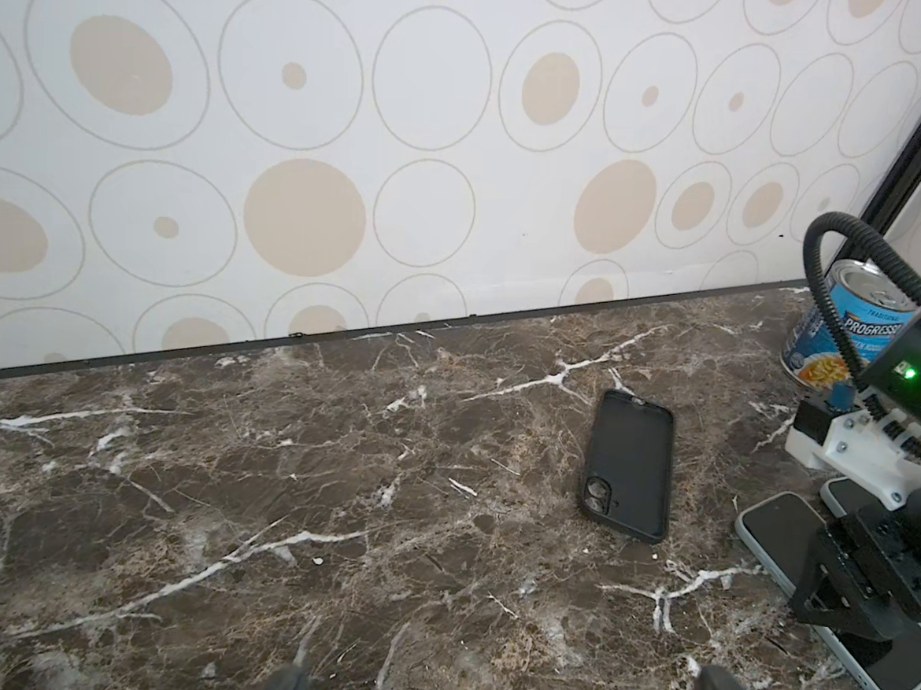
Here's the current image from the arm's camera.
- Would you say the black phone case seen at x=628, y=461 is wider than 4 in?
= no
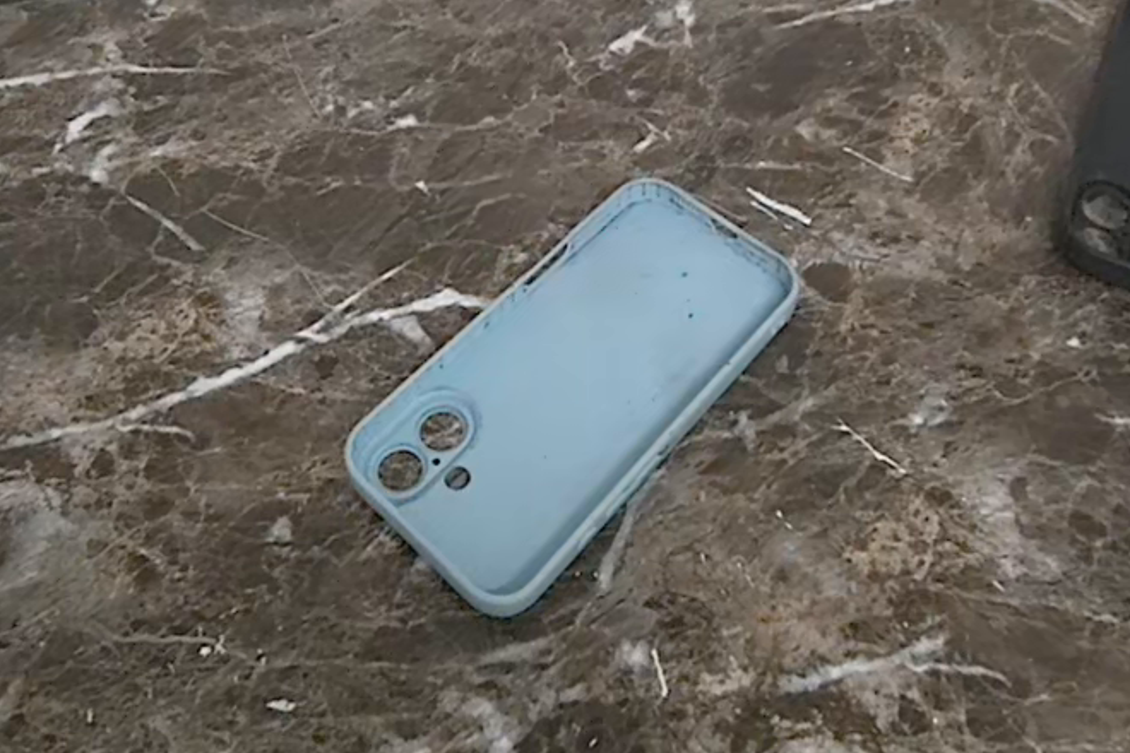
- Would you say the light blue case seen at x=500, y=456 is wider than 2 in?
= yes
